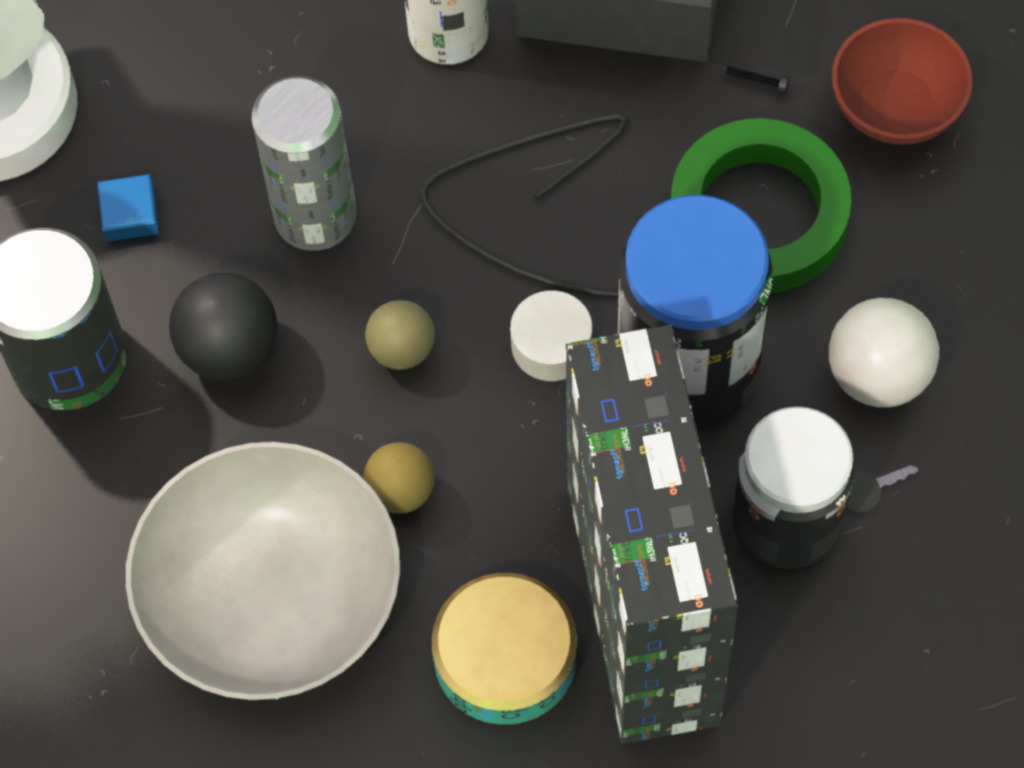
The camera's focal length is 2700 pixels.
3D dist the bowl at pixel 901,80 to the bolt at pixel 760,78 (centimetres) = 9
distance camera to the bowl at pixel 901,80 (centimetres) = 176
estimated depth of the cylinder at pixel 547,333 (centimetres) = 167
measured distance the can at pixel 504,648 to the cylinder at pixel 547,333 (centimetres) = 21
estimated depth of the bolt at pixel 760,78 (centimetres) = 176
the spot at 789,98 range from camera (centimetres) = 176
